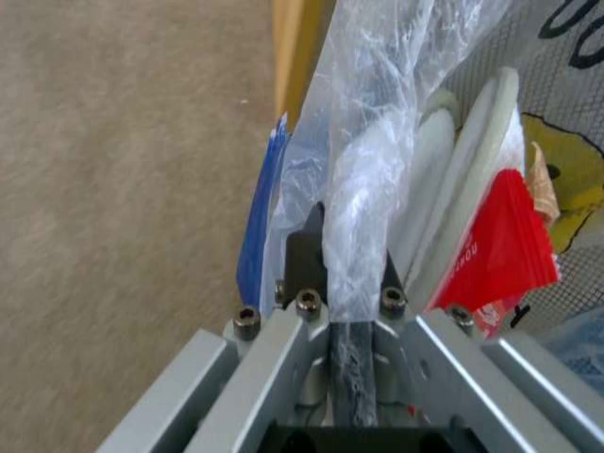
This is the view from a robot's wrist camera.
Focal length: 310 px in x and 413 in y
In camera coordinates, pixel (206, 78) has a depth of 0.54m.
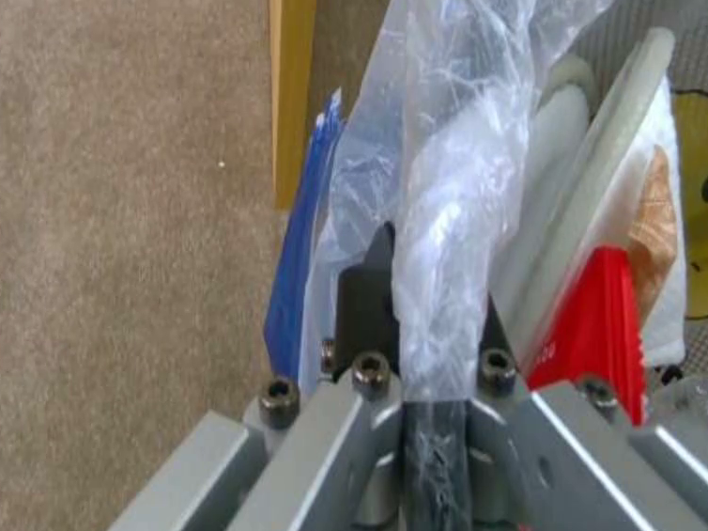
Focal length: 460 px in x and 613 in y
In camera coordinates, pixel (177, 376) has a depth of 0.43m.
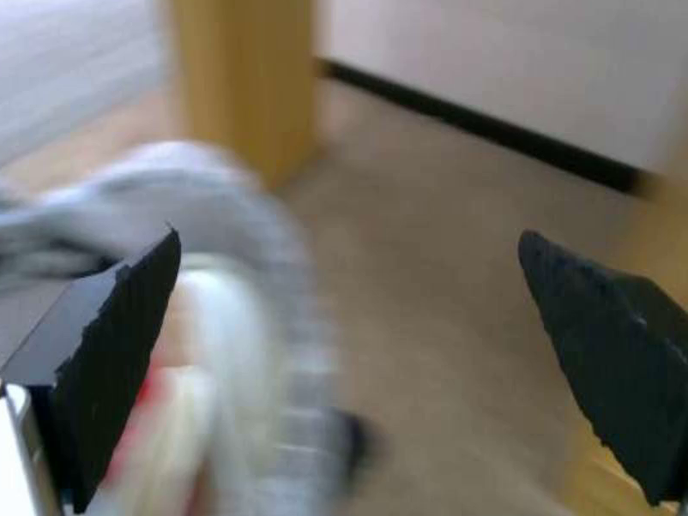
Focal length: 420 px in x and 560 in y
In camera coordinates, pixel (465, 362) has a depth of 0.69m.
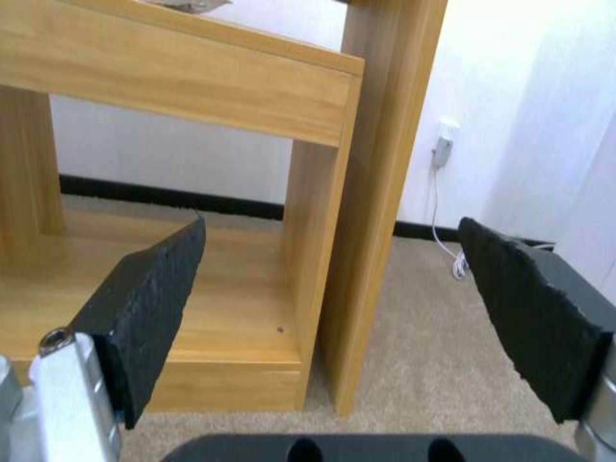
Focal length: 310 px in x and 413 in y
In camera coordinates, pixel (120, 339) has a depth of 0.07m.
